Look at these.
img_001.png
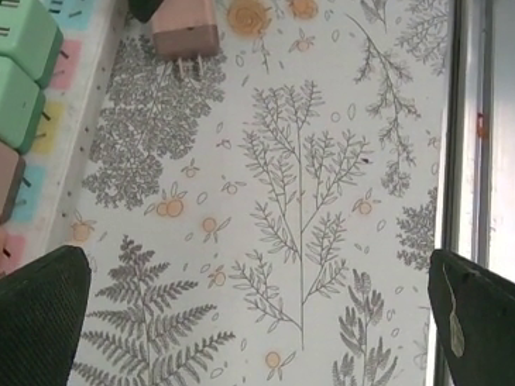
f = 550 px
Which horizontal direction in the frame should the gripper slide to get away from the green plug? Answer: right
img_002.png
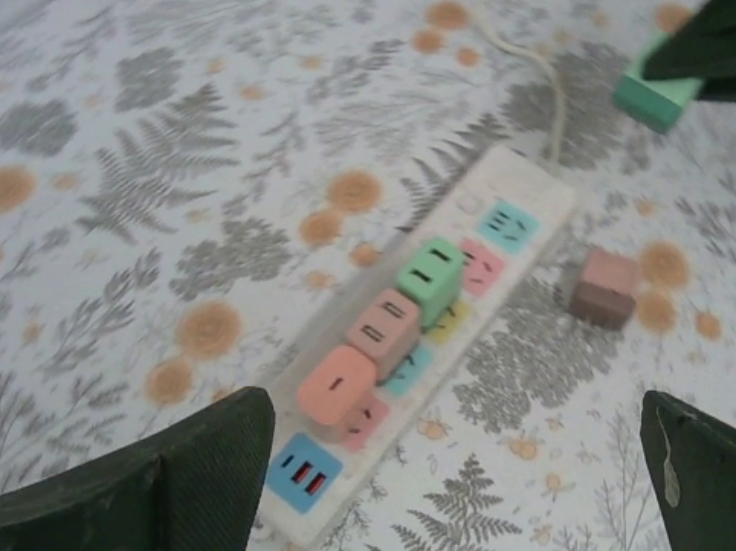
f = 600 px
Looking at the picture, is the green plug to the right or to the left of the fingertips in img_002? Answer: right
